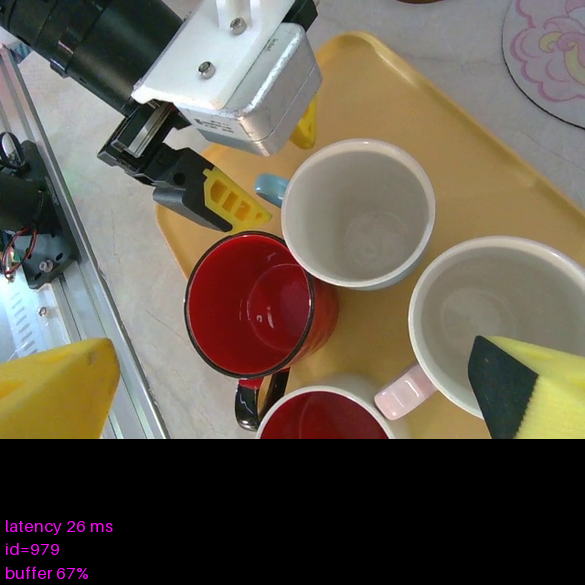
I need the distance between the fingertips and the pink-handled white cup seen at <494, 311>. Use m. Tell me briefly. I estimate 0.205 m.
